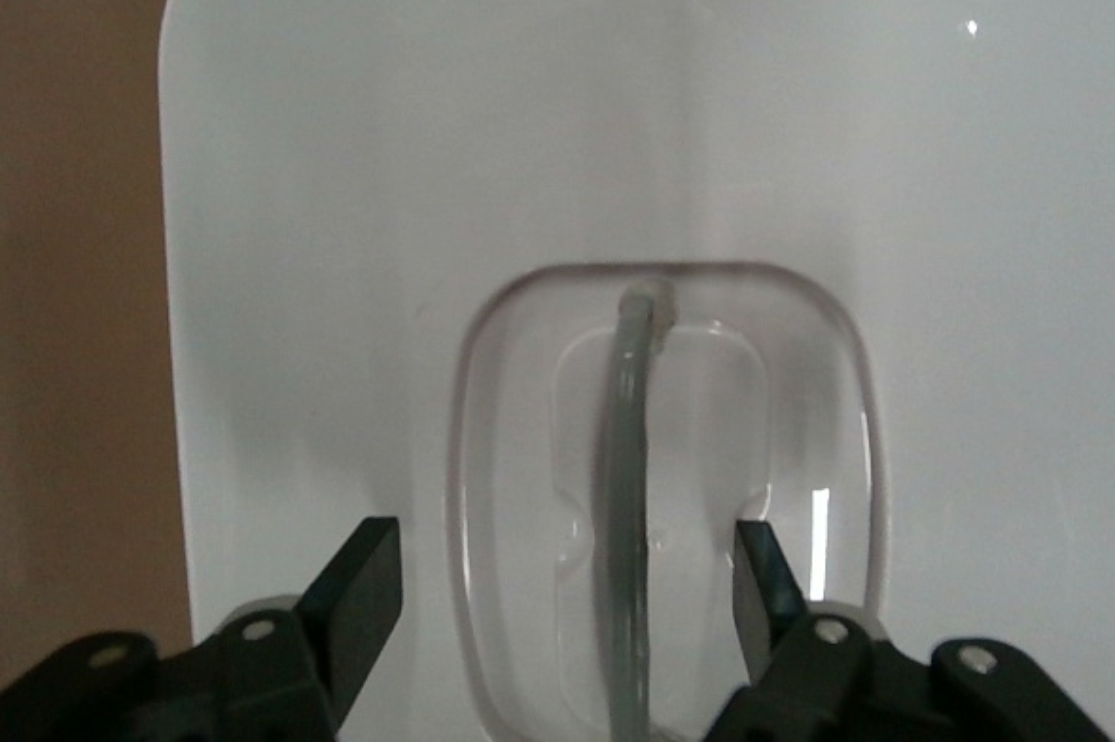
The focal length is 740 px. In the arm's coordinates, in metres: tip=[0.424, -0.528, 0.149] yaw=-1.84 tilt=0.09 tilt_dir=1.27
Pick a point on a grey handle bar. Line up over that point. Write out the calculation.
Grey handle bar: at (631, 479)
Going straight down, the gripper lands at: (568, 563)
Error right in the image ≈ 0.014 m
Error up in the image ≈ 0.020 m
Image right, in the arm's axes = (cos(yaw), sin(yaw)) = (cos(-1.84), sin(-1.84)) = (-0.266, -0.964)
Image up, in the arm's axes = (-sin(yaw), cos(yaw)) = (0.964, -0.266)
Move = error right * image right + error up * image up = 0.014 * (-0.266, -0.964) + 0.020 * (0.964, -0.266) = (0.016, -0.019) m
Target = tip + move = (0.424, -0.528) + (0.016, -0.019) = (0.440, -0.547) m
Length of the move = sqrt(0.016^2 + (-0.019)^2) = 0.025 m
Lined up before moving (within 0.02 m)? 0.025 >= 0.02, so no
